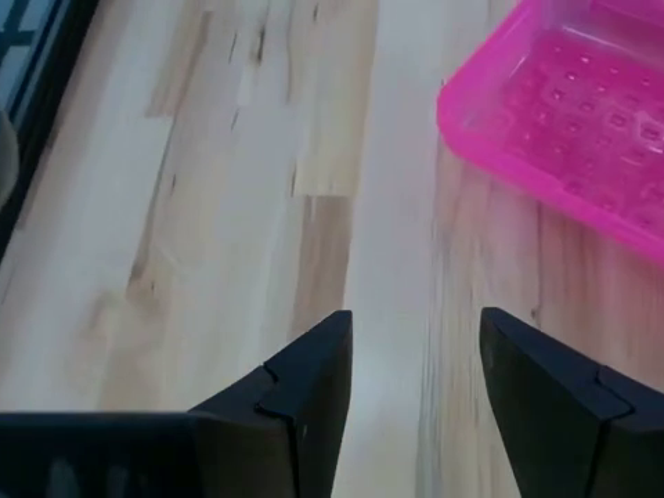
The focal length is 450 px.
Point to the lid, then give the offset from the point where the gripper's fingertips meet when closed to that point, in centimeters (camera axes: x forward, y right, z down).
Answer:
(652, 139), offset (11.3, 14.8, -7.9)

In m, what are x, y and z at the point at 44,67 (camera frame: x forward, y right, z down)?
(0.339, -0.202, -0.129)

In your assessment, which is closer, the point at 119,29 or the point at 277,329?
the point at 277,329

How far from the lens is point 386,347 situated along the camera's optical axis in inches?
8.68

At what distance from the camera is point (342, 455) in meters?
0.210

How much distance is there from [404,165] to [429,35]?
0.312 feet

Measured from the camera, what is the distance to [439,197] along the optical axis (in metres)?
0.241

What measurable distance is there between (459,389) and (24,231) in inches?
11.37

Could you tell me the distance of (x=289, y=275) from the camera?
0.248m

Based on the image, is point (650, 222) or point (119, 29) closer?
point (650, 222)

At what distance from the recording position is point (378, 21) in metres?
0.296

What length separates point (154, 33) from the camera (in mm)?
346

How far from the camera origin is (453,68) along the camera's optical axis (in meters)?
0.268

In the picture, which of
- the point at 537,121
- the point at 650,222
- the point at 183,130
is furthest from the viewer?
the point at 183,130

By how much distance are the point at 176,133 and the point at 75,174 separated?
74mm

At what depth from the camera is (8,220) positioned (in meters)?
0.312

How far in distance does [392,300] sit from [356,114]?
119 millimetres

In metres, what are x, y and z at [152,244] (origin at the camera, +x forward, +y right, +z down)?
(0.279, -0.106, -0.003)
